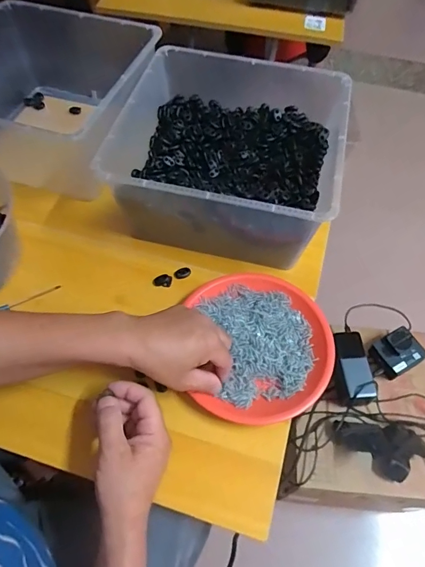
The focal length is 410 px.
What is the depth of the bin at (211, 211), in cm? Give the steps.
Opposite edges: (93, 159), (340, 197)
True span ≈ 36.9 cm
Apparent span = √((340 - 93)² + (197 - 159)²) = 250 px
Distance = focal length × true span / apparent span = 410 × 36.9 / 250 = 60.5 cm
